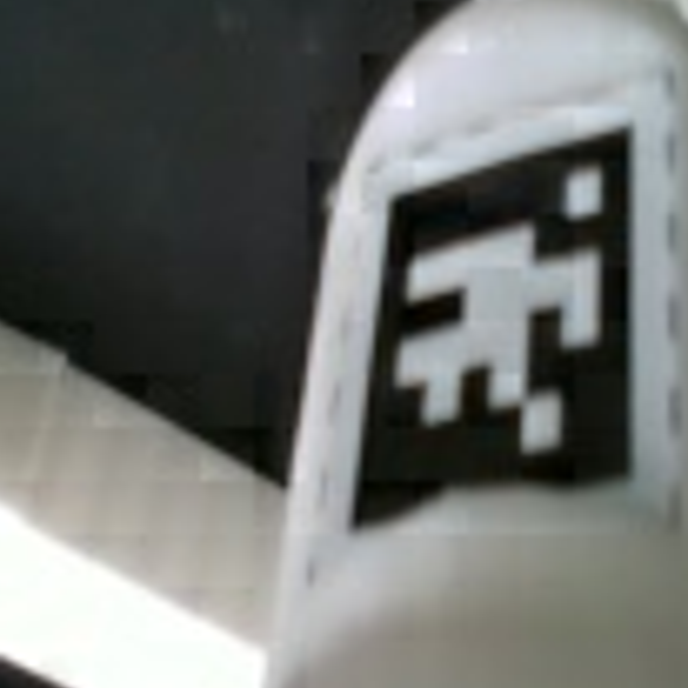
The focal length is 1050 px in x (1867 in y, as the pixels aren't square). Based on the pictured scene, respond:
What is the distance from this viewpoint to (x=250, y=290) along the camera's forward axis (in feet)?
0.701

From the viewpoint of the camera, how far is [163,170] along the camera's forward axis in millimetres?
207

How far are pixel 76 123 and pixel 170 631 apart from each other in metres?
0.057

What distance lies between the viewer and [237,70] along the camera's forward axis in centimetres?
20.0

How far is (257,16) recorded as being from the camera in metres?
0.196

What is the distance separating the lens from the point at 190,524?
212 millimetres

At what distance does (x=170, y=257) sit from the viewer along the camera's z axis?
8.37 inches

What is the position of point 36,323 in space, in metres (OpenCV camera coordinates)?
(-0.062, -0.002, 0.220)

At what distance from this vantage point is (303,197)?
0.678 feet

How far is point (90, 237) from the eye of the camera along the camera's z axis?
213 millimetres

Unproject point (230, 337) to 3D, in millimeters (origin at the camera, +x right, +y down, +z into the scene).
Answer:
(-23, -1, 217)

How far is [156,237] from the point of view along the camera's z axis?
0.212 meters

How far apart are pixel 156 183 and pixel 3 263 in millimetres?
34

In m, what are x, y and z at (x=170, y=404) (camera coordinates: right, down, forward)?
(-0.036, 0.007, 0.223)
